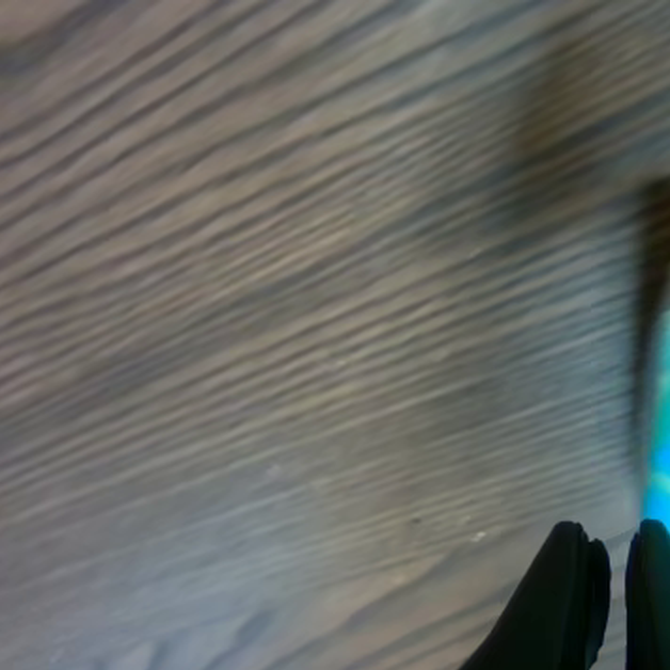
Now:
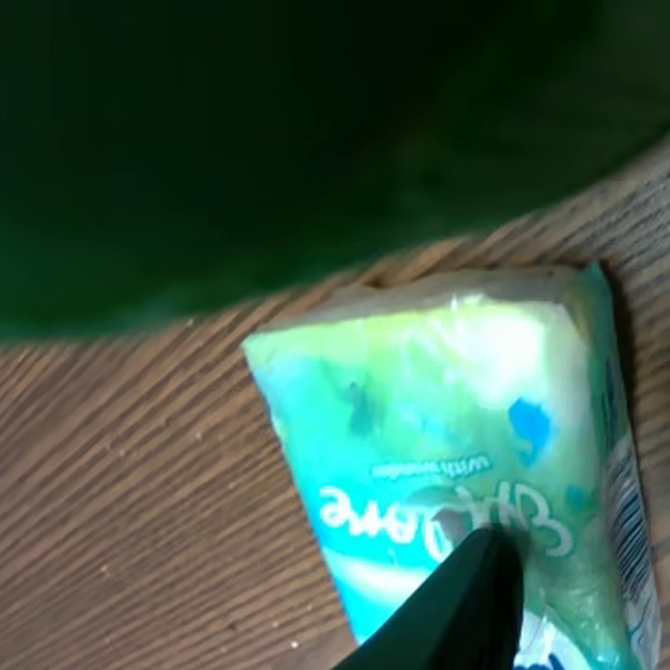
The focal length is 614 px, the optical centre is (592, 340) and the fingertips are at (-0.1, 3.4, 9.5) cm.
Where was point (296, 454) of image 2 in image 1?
out of view
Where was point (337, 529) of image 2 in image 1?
out of view
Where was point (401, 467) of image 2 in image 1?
out of view
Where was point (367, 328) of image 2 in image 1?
out of view
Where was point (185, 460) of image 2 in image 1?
[417, 377]
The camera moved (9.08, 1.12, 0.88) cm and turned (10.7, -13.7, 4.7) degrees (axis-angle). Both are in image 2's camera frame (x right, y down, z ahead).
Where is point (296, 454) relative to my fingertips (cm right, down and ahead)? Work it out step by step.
Match in image 1: out of view, so can't triangulate
Depth by eye ≈ 9.5 cm
Right of the camera = (x - centre x) × depth / focal length = (296 - 592) × 9.5 / 614 = -4.6 cm
Down from the camera = (y - centre y) × depth / focal length = (454 - 340) × 9.5 / 614 = 1.8 cm
Offset = (right, down, depth) - fingertips = (-4.6, 1.8, 9.5) - (-0.1, 3.4, 9.5) = (-4.5, -1.6, 0.0) cm
Between the fingers? maybe
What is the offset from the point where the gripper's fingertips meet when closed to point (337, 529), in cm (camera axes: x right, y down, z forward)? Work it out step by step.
Match in image 1: out of view, so can't triangulate
Depth by eye ≈ 9.9 cm
Right of the camera = (x - centre x) × depth / focal length = (337 - 592) × 9.9 / 614 = -4.1 cm
Down from the camera = (y - centre y) × depth / focal length = (529 - 340) × 9.9 / 614 = 3.0 cm
Offset = (right, down, depth) - fingertips = (-4.1, 3.0, 9.9) - (-0.1, 3.4, 9.5) = (-4.0, -0.4, 0.4) cm
Between the fingers? maybe
